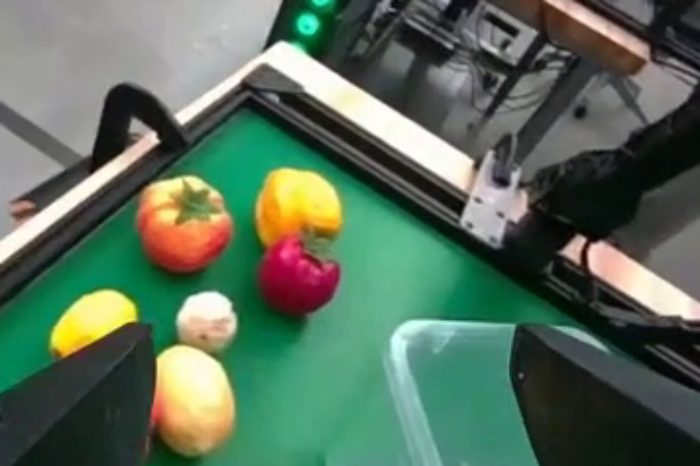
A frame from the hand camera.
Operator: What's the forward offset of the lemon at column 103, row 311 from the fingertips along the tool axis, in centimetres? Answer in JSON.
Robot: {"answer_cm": 30.5}
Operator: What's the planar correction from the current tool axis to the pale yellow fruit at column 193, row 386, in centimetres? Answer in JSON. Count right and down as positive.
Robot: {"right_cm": -7.1, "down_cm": 17.8}
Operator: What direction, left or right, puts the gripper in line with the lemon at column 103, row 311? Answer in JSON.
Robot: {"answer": "left"}
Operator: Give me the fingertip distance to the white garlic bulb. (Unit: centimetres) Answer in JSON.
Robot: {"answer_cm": 37.8}
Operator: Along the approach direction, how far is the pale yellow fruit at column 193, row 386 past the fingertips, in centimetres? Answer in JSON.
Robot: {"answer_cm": 27.0}
